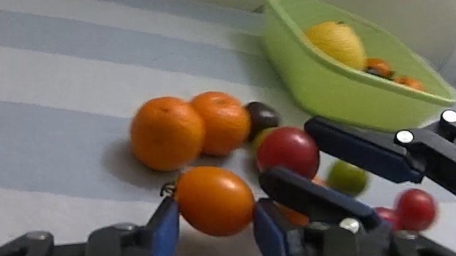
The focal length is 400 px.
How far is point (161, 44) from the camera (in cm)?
32.6
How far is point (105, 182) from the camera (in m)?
0.190
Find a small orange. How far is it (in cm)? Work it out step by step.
Pixel: (166, 130)
Endpoints: (129, 133), (203, 133)
Size in pixels = 203 - 129 = 74 px
Actual size ~ 3.7 cm
Distance = focal length * actual size / size in pixels = 400 * 3.7 / 74 = 20.0 cm
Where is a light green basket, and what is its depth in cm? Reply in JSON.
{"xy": [330, 89], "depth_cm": 29.2}
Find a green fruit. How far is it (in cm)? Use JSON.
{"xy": [348, 179], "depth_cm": 23.3}
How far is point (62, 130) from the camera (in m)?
0.205
